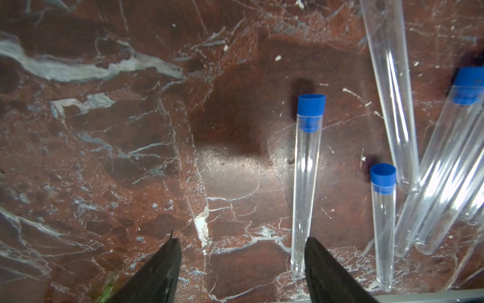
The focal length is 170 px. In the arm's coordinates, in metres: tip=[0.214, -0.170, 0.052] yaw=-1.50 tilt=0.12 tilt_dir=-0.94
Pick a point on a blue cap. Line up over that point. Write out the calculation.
Blue cap: pixel (382, 171)
Spot straight below the gripper: (235, 195)
Offset right in the image: about 0.109 m
Offset up in the image: about 0.020 m
Image right, in the arm's axes = (cos(yaw), sin(yaw)) = (cos(-1.50), sin(-1.50)) = (0.071, -0.997)
Image up, in the arm's axes = (-sin(yaw), cos(yaw)) = (0.997, 0.071)
Move = offset right * image right + offset up * image up = 0.109 * (0.071, -0.997) + 0.020 * (0.997, 0.071) = (0.028, -0.107) m
Target = tip + move = (0.214, -0.170) + (0.028, -0.107) = (0.242, -0.277) m
Distance to move = sqrt(0.028^2 + (-0.107)^2) = 0.111 m
Already lined up (within 0.02 m)? 0.111 >= 0.02, so no
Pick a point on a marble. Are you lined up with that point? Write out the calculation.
Marble: pixel (148, 94)
Spot straight below the gripper: (235, 195)
Offset right in the image: about -0.051 m
Offset up in the image: about 0.074 m
Image right, in the arm's axes = (cos(yaw), sin(yaw)) = (cos(-1.50), sin(-1.50)) = (0.071, -0.997)
Image up, in the arm's axes = (-sin(yaw), cos(yaw)) = (0.997, 0.071)
Move = offset right * image right + offset up * image up = -0.051 * (0.071, -0.997) + 0.074 * (0.997, 0.071) = (0.070, 0.056) m
Target = tip + move = (0.214, -0.170) + (0.070, 0.056) = (0.284, -0.114) m
Distance to move = sqrt(0.070^2 + 0.056^2) = 0.090 m
Lined up (within 0.02 m)? 0.090 >= 0.02, so no
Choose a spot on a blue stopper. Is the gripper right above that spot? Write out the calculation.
Blue stopper: pixel (311, 103)
Spot straight below the gripper: (235, 195)
Offset right in the image: about 0.044 m
Offset up in the image: about 0.068 m
Image right, in the arm's axes = (cos(yaw), sin(yaw)) = (cos(-1.50), sin(-1.50)) = (0.071, -0.997)
Image up, in the arm's axes = (-sin(yaw), cos(yaw)) = (0.997, 0.071)
Move = offset right * image right + offset up * image up = 0.044 * (0.071, -0.997) + 0.068 * (0.997, 0.071) = (0.071, -0.039) m
Target = tip + move = (0.214, -0.170) + (0.071, -0.039) = (0.285, -0.209) m
Distance to move = sqrt(0.071^2 + (-0.039)^2) = 0.081 m
Lined up (within 0.02 m)? 0.081 >= 0.02, so no
